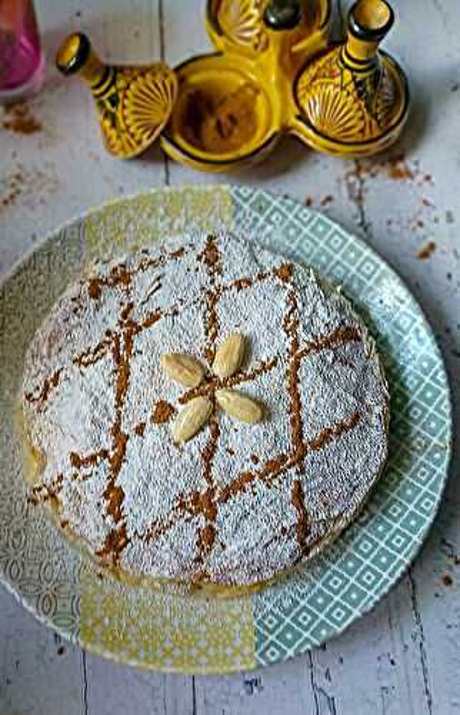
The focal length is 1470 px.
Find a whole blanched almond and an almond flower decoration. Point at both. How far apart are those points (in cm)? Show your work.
Whole blanched almond: at (239, 406), depth ≈ 73.4 cm
Almond flower decoration: at (216, 391), depth ≈ 73.9 cm
Difference in the image plane ≈ 1.4 cm
Depth difference = 73.9 - 73.4 = 0.5 cm
Total distance = √(difference in the image plane² + depth difference²) = √(1.4² + 0.5²) = 1.5 cm
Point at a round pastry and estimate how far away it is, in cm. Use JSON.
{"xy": [203, 413], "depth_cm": 73.4}
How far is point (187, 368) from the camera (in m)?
0.744
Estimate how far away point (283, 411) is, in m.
0.740
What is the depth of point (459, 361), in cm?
81.3
